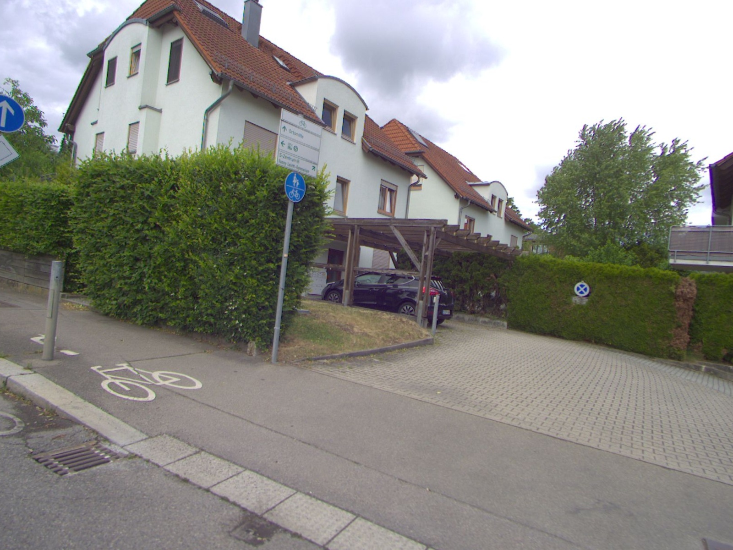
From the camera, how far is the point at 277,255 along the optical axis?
6.92 metres

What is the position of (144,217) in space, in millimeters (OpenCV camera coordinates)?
(-3850, -967, 7795)

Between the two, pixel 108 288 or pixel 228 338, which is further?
pixel 108 288

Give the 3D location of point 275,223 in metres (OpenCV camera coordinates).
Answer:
(-1.38, -0.74, 6.78)

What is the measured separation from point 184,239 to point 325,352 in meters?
2.86

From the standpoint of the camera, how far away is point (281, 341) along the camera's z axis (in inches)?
290

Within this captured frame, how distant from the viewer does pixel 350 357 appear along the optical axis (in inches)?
304

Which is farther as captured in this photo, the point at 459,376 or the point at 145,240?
the point at 145,240

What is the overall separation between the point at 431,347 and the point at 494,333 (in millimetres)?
4410

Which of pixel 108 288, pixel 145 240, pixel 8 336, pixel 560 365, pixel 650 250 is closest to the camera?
pixel 8 336

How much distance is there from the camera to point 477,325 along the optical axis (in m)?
15.6

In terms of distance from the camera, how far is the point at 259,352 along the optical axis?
6892 millimetres

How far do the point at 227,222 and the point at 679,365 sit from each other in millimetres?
12605

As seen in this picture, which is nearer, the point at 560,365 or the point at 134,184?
the point at 134,184

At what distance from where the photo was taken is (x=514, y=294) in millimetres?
15161

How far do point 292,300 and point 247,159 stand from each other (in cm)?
227

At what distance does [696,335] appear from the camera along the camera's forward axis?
13.0 meters

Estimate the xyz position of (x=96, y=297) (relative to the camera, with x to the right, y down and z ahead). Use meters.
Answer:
(-5.46, 0.44, 9.01)

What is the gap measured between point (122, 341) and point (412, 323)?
6367 mm

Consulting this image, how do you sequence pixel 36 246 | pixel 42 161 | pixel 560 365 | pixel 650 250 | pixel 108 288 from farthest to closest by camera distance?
pixel 650 250 > pixel 42 161 > pixel 36 246 > pixel 560 365 > pixel 108 288

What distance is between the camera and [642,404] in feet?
22.7

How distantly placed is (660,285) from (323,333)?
10.0m

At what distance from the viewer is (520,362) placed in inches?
364
